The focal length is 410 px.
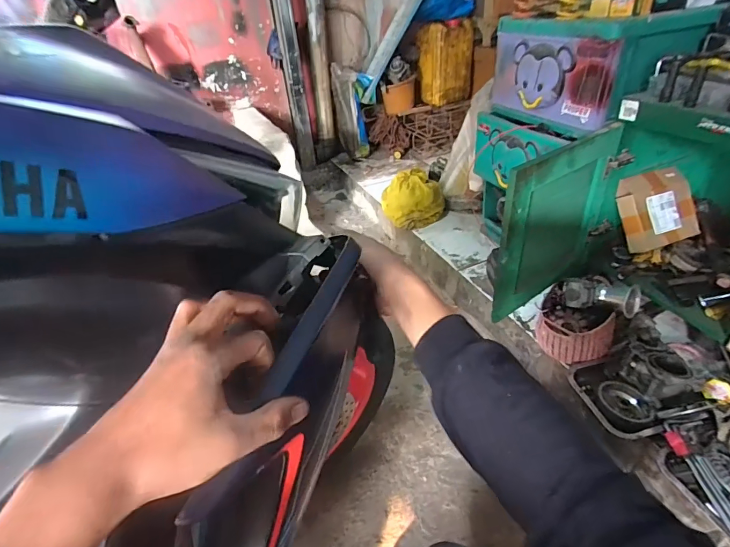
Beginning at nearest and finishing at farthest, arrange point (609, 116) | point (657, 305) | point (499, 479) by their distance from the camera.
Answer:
point (499, 479) → point (609, 116) → point (657, 305)

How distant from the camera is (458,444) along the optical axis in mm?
360

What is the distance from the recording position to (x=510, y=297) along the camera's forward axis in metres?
0.970

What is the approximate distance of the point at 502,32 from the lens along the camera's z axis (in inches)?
42.66

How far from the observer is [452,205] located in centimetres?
157.2

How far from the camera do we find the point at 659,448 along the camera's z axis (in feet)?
2.610

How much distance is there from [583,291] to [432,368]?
67.4cm

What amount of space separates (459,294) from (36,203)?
1.237 meters

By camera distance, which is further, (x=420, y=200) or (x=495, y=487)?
(x=420, y=200)

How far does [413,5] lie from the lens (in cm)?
186.6

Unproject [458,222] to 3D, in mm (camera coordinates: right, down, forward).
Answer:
(350, -191, 1529)

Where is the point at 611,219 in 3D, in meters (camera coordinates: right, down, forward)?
(0.648, -0.143, 1.068)

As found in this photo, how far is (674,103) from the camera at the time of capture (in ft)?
2.752

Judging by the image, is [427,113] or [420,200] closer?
[420,200]

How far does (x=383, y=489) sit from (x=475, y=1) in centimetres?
206.7

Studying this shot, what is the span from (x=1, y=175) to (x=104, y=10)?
1.059 m

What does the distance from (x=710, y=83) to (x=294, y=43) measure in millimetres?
1552

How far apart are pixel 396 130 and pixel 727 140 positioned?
4.850 ft

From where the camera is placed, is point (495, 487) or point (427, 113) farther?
point (427, 113)

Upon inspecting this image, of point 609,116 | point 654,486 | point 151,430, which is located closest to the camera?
point 151,430

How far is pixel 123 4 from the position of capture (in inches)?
63.76

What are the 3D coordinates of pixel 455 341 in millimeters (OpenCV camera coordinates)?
(84, 63, 377)

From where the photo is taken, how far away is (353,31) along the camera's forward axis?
1.960 meters
